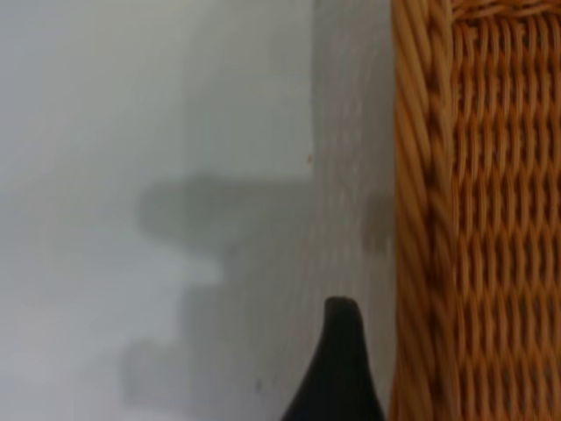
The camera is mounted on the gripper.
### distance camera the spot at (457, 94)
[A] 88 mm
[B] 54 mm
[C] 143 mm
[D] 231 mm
[D] 231 mm

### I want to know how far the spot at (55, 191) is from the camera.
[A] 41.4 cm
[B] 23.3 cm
[B] 23.3 cm

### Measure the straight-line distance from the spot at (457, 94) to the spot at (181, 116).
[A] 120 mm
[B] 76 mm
[A] 120 mm

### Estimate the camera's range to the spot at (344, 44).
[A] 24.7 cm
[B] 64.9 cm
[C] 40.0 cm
[A] 24.7 cm

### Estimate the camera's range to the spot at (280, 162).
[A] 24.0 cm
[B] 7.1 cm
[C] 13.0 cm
[A] 24.0 cm

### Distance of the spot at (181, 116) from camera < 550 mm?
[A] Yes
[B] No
[A] Yes

